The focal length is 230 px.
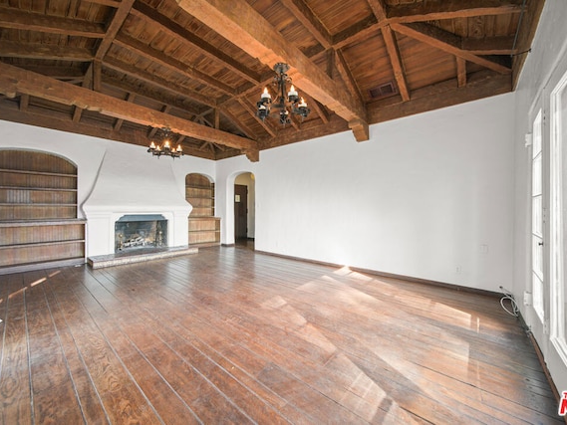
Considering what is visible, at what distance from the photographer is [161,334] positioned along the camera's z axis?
8.18 feet

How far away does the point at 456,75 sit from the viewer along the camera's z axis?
150 inches

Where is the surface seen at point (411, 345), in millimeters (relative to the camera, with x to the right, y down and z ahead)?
(1257, 1314, 2279)

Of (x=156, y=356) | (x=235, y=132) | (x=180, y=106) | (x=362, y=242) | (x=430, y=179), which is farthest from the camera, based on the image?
(x=235, y=132)

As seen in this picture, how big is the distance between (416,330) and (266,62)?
3.56m

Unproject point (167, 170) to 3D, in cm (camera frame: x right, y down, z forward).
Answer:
(-346, -126, 711)

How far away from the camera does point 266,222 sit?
6.98m

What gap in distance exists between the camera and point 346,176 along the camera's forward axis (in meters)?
5.17

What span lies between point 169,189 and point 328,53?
5523 mm

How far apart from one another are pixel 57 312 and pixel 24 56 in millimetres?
3921

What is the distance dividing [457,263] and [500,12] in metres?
3.35

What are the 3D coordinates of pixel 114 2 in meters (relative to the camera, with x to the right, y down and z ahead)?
(-2.17, -2.70, 3.05)

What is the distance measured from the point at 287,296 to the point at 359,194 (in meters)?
2.66

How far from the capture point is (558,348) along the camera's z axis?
1.65 m

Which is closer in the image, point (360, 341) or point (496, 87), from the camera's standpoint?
point (360, 341)

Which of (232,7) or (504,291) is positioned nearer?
(232,7)

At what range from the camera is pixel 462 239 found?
3755mm

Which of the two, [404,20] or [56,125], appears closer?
[404,20]

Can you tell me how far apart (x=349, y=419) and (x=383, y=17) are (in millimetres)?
4237

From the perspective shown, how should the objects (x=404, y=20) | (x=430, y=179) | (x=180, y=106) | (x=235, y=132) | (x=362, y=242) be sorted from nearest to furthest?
(x=404, y=20)
(x=430, y=179)
(x=362, y=242)
(x=180, y=106)
(x=235, y=132)

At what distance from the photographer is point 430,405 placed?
1579 mm

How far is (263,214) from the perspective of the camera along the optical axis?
707 centimetres

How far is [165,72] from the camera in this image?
16.1 feet
